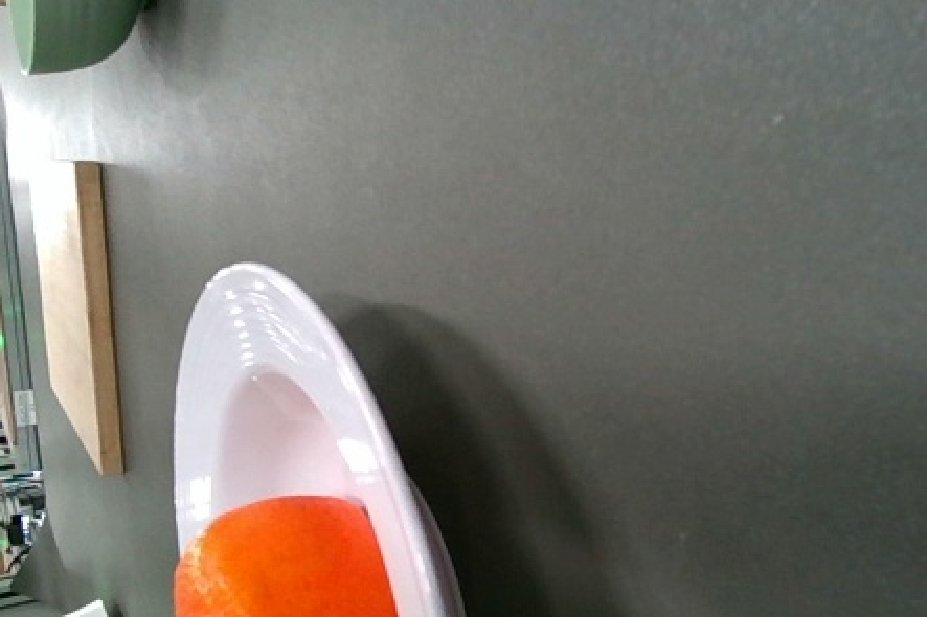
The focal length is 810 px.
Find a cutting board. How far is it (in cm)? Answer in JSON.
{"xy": [68, 187], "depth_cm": 60.3}
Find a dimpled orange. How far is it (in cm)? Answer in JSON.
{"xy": [281, 580], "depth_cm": 20.2}
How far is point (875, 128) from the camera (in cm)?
11.1
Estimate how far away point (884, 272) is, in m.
0.112
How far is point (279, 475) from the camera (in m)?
0.280
